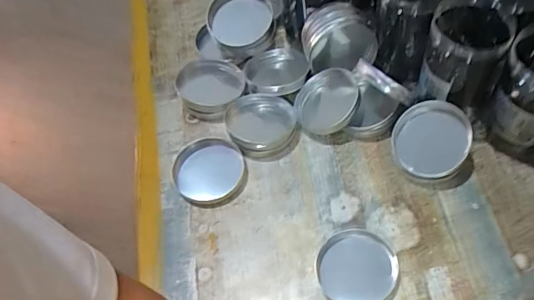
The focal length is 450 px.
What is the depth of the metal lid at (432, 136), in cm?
57.9
